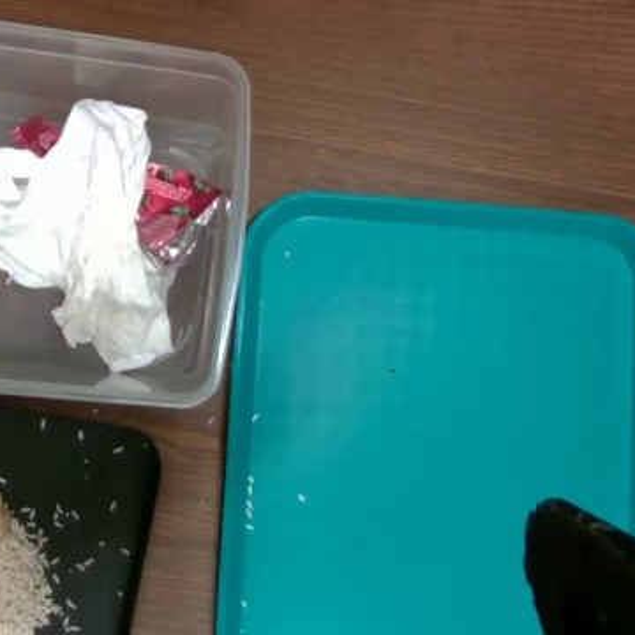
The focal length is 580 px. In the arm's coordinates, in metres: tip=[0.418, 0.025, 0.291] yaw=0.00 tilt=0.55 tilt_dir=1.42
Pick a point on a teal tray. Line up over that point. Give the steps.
Teal tray: pixel (448, 387)
Where the gripper would land: (213, 405)
Error right in the image ≈ 0.163 m
Error up in the image ≈ 0.013 m
Image right, in the arm's axes = (cos(yaw), sin(yaw)) = (cos(0.00), sin(0.00)) = (1.000, 0.000)
Image up, in the arm's axes = (-sin(yaw), cos(yaw)) = (0.000, 1.000)
Move = error right × image right + error up × image up = 0.163 × (1.000, 0.000) + 0.013 × (0.000, 1.000) = (0.163, 0.013) m
New position = tip + move = (0.418, 0.025) + (0.163, 0.013) = (0.581, 0.038) m
Length of the move = √(0.163² + 0.013²) = 0.164 m
Lined up to begin with (within 0.02 m)? 0.164 ≥ 0.02, so no
